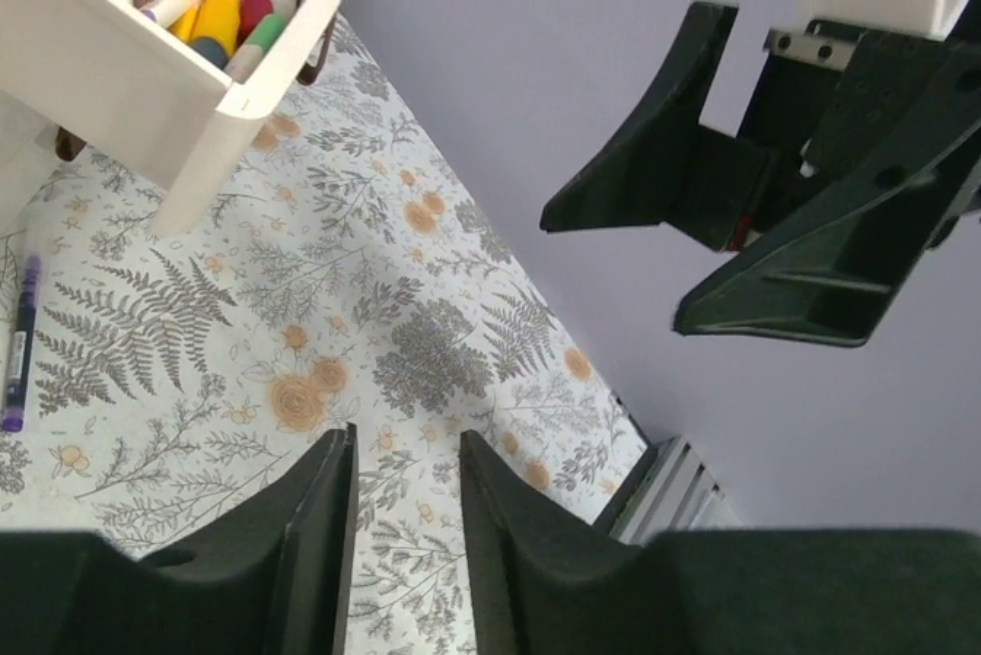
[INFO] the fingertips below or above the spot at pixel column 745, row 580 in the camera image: above
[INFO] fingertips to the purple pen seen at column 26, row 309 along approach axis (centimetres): 17
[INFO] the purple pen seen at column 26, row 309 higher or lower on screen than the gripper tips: higher
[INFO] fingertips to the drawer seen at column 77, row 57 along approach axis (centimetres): 15
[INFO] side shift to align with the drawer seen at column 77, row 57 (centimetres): left 12
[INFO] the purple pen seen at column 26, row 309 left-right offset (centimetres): left 23
